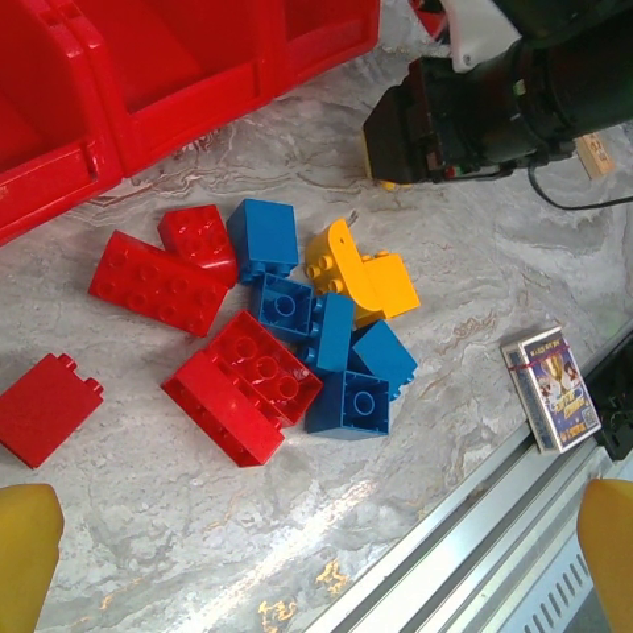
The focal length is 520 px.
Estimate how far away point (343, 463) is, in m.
0.315
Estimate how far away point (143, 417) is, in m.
0.268
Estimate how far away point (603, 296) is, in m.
0.503
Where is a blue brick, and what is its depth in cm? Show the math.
Position in the image: (348, 409)
Edges: (313, 405), (388, 405)
Span in the image = 388 - 313 = 75 px
True span ≈ 4.3 cm
Distance from the camera = focal length × true span / span in the image = 520 × 4.3 / 75 = 29.8 cm
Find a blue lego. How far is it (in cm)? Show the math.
Position in the image: (260, 227)
Edges: (258, 200), (267, 272)
Span in the image = √((267 - 258)² + (272 - 200)²) = 73 px
True span ≈ 4.3 cm
Distance from the camera = focal length × true span / span in the image = 520 × 4.3 / 73 = 30.6 cm
